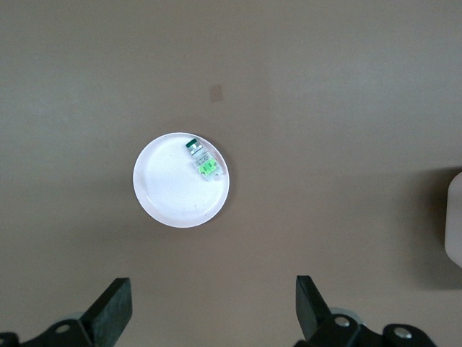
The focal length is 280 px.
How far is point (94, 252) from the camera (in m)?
0.588
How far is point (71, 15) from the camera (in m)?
0.511
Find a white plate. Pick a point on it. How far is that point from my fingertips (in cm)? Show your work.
Where the fingertips would meet: pixel (215, 282), depth ≈ 16.4 cm
White plate: pixel (174, 193), depth ≈ 55.9 cm
Forward = object depth - fingertip depth = 55.9 - 16.4 = 39.5 cm
Right of the fingertips ≈ -10.7 cm
Down from the fingertips ≈ -2.9 cm
Distance = √(forward² + right² + down²) = √(39.5² + (-10.7)² + (-2.9)²) = 41.0 cm
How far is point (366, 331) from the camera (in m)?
0.105
